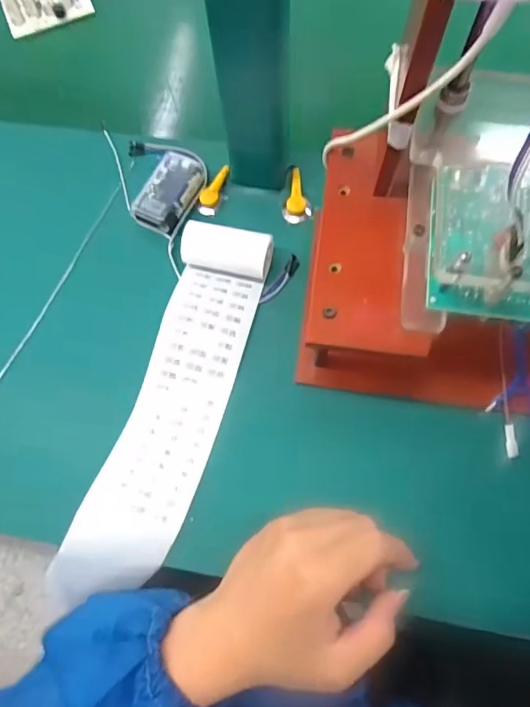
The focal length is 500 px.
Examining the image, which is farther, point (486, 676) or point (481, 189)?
point (486, 676)

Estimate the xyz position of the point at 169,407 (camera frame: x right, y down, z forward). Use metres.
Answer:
(-0.071, 0.040, 0.370)

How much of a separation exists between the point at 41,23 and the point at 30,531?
506mm

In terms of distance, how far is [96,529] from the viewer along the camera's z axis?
12.63 inches

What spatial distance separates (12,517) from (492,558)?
35.1 centimetres

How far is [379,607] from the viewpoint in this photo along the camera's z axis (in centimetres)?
28.2

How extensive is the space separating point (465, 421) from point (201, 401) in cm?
19.2

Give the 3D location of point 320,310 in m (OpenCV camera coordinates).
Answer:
(0.032, -0.025, 0.289)

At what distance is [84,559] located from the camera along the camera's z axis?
12.85 inches

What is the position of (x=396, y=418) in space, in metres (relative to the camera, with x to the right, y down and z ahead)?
(0.097, 0.048, 0.368)

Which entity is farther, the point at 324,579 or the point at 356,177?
the point at 356,177

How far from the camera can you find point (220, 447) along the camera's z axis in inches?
14.14

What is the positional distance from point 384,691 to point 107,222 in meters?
0.46

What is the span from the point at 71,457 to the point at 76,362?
82mm

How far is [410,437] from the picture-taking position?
365 mm

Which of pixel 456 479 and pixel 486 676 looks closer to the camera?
pixel 456 479

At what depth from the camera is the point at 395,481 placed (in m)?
0.36

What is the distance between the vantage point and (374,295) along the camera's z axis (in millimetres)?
292

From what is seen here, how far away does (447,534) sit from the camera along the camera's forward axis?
0.35 m

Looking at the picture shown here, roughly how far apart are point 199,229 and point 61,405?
191mm

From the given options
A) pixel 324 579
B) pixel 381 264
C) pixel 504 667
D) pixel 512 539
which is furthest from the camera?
pixel 504 667

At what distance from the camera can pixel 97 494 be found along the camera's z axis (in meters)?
0.33

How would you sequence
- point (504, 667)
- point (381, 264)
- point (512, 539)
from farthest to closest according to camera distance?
point (504, 667), point (512, 539), point (381, 264)
